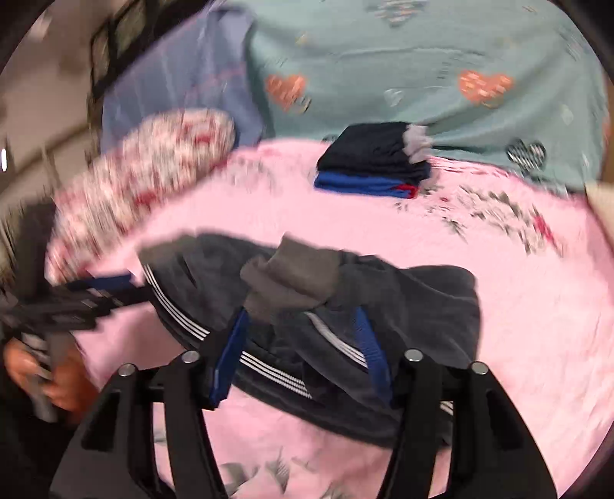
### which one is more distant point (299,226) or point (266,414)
The more distant is point (299,226).

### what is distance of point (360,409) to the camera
I'd estimate 14.1 centimeters.

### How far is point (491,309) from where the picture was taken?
The camera is 21.1 centimeters from point (491,309).

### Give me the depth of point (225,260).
I'd say 27.6 centimeters.

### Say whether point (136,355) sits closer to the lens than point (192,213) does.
Yep

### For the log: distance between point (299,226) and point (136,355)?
approx 30.9 centimeters

